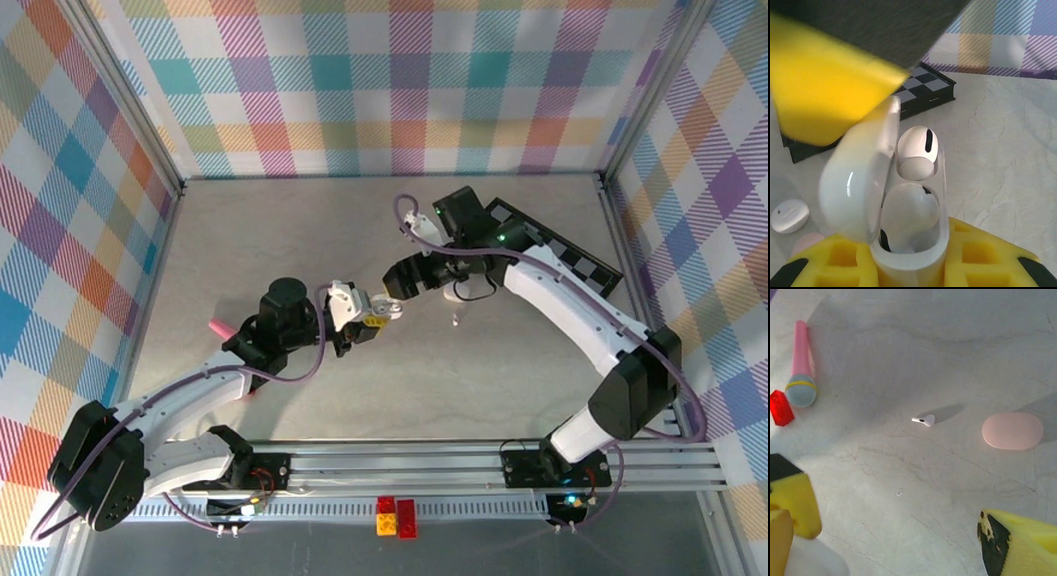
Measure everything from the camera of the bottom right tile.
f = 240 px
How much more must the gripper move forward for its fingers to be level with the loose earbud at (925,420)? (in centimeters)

Roughly 22.0cm

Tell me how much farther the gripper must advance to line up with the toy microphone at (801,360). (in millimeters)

Roughly 358mm

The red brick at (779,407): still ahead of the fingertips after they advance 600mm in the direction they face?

No

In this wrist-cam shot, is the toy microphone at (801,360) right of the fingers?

No

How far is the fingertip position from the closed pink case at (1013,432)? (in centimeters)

Roughly 21.7cm

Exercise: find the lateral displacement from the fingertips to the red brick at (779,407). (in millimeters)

Left 189mm

